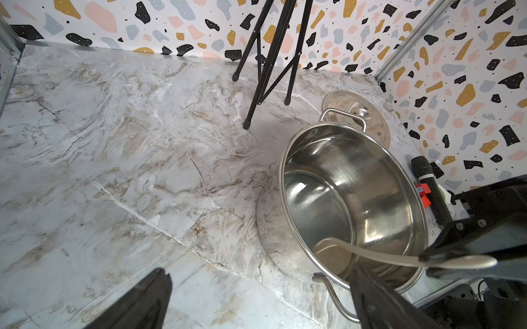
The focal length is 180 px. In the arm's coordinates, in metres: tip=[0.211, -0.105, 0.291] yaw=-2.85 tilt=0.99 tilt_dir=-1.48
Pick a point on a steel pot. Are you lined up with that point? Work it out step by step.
Steel pot: pixel (356, 176)
Where the gripper would land if lowered straight down: (216, 276)
Offset right in the picture: about 0.290 m
Offset up in the picture: about 0.186 m
Picture right, in the arm's axes = (cos(yaw), sin(yaw)) = (cos(-2.85), sin(-2.85)) = (-0.958, -0.287)
Picture up, in the arm's axes = (-sin(yaw), cos(yaw)) = (0.287, -0.958)
Move = offset right * picture right + offset up * picture up = 0.290 * (-0.958, -0.287) + 0.186 * (0.287, -0.958) = (-0.224, -0.261) m
New position = tip + move = (0.211, -0.105) + (-0.224, -0.261) = (-0.013, -0.366) m
Length of the move = sqrt((-0.224)^2 + (-0.261)^2) = 0.344 m
Lined up (within 0.02 m)? 0.344 >= 0.02, so no
